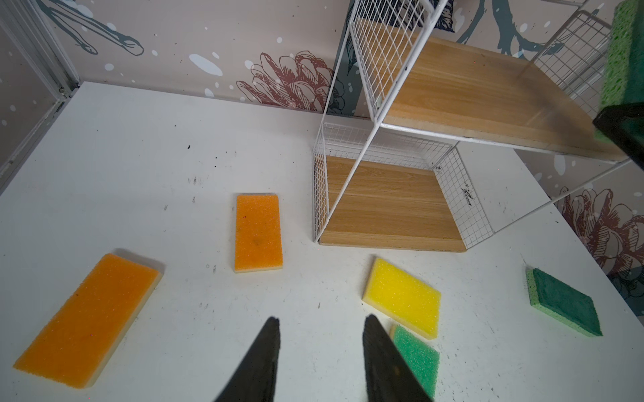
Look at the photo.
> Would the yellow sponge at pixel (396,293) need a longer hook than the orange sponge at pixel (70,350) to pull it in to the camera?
Yes
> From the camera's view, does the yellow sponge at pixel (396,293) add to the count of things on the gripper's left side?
No
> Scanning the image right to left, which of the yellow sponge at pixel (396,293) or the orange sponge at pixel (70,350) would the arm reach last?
The orange sponge
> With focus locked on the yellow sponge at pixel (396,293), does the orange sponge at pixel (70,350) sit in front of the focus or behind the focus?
In front of the focus
